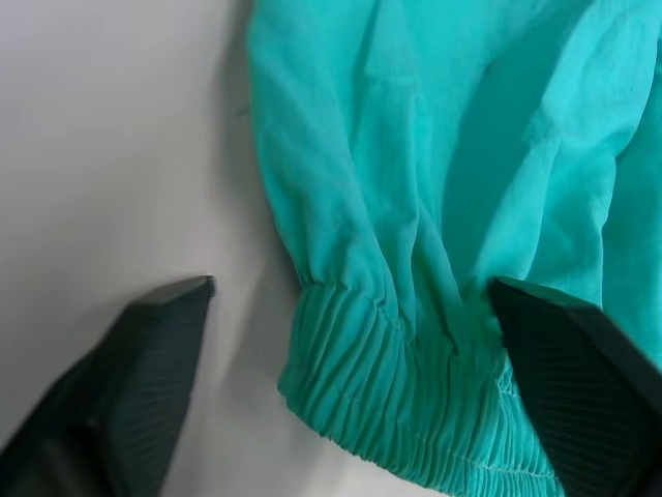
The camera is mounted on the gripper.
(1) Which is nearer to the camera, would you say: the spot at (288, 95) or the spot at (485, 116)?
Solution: the spot at (288, 95)
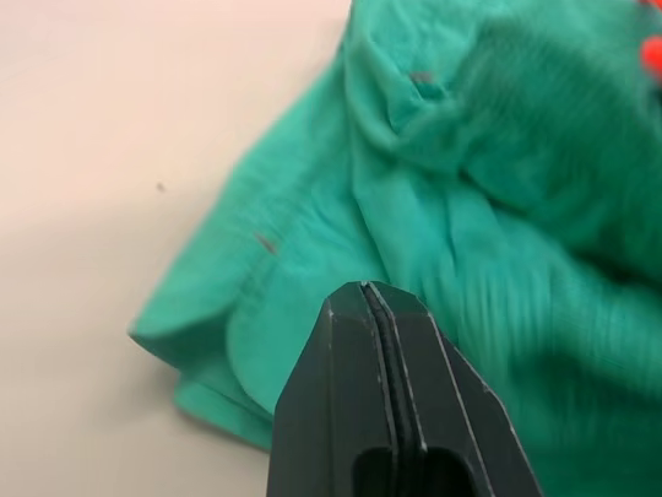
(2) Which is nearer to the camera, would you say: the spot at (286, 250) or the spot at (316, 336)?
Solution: the spot at (316, 336)
